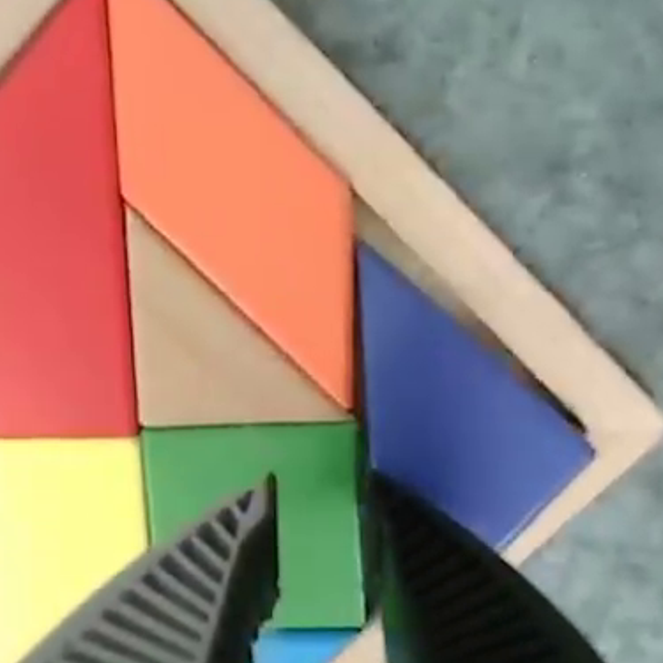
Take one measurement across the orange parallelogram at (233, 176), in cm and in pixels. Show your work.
Physical span: about 2.3 cm
Endpoints: (170, 241), (287, 122)
Apparent span = sqrt((287 - 170)^2 + (241 - 122)^2) = 167 px
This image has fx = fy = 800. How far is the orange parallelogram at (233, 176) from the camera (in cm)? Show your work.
Distance from the camera = focal length * physical span / apparent span = 800 * 2.3 / 167 = 11.0 cm
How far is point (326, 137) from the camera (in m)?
0.107
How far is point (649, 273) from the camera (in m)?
0.114
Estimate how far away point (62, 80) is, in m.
0.104
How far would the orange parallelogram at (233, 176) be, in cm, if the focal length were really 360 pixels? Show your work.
Distance from the camera = focal length * physical span / apparent span = 360 * 2.3 / 167 = 5.0 cm
